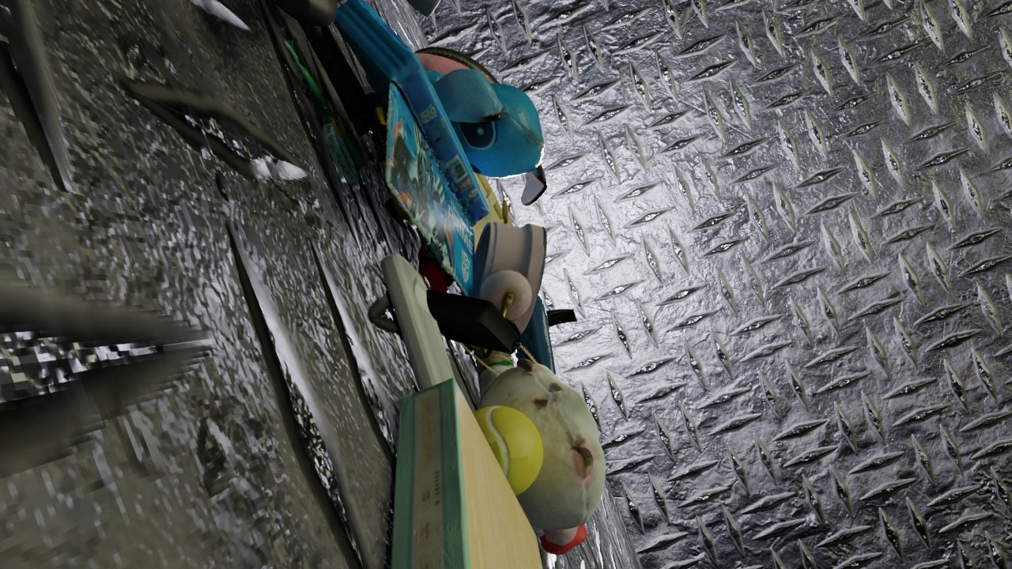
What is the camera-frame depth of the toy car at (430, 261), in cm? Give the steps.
Opposite edges: (420, 234), (453, 281)
True size across the view ~ 5.7 cm
Apparent size = sqrt((453 - 420)**2 + (281 - 234)**2) = 57 px
Focal length ~ 730 px
Distance from the camera = focal length * true size / apparent size = 730 * 5.7 / 57 = 73.0 cm
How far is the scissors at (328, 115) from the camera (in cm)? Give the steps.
Opposite edges: (283, 40), (360, 167)
True size across the view ~ 11.1 cm
Apparent size = sqrt((360 - 283)**2 + (167 - 40)**2) = 149 px
Distance from the camera = focal length * true size / apparent size = 730 * 11.1 / 149 = 54.4 cm
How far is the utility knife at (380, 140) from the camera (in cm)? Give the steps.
Opposite edges: (372, 91), (395, 218)
True size across the view ~ 13.0 cm
Apparent size = sqrt((395 - 372)**2 + (218 - 91)**2) = 129 px
Distance from the camera = focal length * true size / apparent size = 730 * 13.0 / 129 = 73.6 cm
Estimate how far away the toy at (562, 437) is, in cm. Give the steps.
Opposite edges: (516, 364), (583, 539)
True size across the view ~ 15.8 cm
Apparent size = sqrt((583 - 516)**2 + (539 - 364)**2) = 187 px
Distance from the camera = focal length * true size / apparent size = 730 * 15.8 / 187 = 61.7 cm
